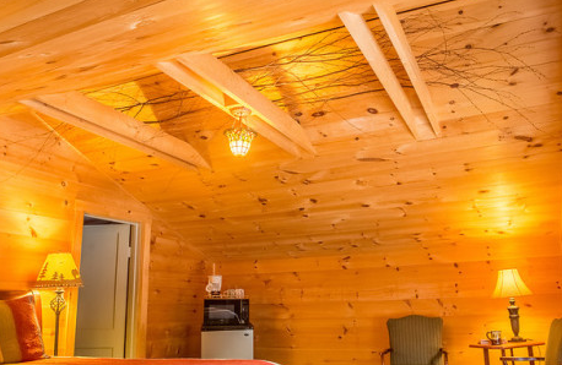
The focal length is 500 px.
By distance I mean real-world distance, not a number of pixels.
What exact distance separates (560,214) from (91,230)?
178 inches

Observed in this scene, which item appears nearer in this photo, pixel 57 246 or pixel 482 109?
pixel 482 109

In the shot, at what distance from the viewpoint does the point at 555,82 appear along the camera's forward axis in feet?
10.1

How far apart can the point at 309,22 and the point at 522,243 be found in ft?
11.2

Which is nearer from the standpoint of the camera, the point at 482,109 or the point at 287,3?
the point at 287,3

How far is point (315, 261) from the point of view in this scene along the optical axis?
5.39 m

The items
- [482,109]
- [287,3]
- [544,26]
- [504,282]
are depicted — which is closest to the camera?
[287,3]

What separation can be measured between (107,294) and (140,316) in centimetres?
41

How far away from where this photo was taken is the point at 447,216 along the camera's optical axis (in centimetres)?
438

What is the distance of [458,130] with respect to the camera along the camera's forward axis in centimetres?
354

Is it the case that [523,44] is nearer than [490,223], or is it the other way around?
[523,44]

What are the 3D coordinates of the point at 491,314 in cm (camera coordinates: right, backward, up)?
(201, -457, -126)

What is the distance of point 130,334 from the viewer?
4875mm

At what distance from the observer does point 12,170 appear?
13.3 feet

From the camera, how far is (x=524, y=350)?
4.35m

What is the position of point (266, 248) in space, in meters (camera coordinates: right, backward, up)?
(-0.14, -5.48, -0.72)

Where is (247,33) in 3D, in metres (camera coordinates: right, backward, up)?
(-0.12, -1.88, 0.54)

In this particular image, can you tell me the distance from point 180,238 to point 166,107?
1.95 m

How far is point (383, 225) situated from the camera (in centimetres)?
468

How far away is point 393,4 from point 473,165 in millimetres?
2039

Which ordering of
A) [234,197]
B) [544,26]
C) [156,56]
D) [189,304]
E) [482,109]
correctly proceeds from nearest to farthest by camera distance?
[156,56] < [544,26] < [482,109] < [234,197] < [189,304]

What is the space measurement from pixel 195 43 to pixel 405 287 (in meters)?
3.78

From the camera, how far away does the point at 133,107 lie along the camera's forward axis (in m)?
4.20
